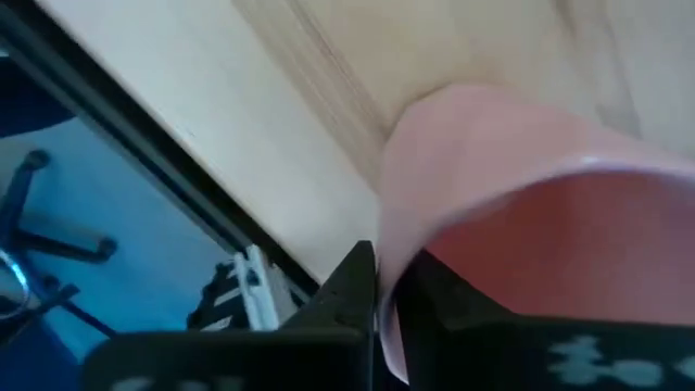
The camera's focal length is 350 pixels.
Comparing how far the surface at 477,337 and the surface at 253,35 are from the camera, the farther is the surface at 253,35.
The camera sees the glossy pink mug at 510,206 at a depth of 15.0 cm.
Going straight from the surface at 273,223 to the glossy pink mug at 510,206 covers 12.4 cm.
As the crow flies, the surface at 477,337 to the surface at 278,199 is 15.4 cm.
